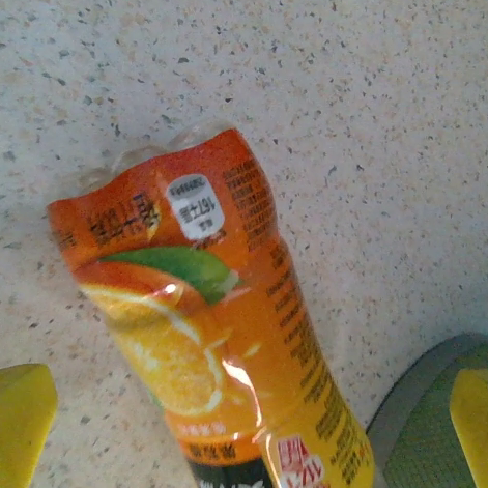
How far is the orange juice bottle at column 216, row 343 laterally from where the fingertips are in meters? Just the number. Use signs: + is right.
-0.009
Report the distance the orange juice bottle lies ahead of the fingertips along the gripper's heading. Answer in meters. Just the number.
0.012
